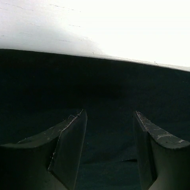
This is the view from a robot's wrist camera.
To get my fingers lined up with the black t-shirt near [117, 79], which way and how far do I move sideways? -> My estimate is 0.8 cm right.
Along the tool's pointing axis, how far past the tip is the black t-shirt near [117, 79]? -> 2.9 cm in the pointing direction.
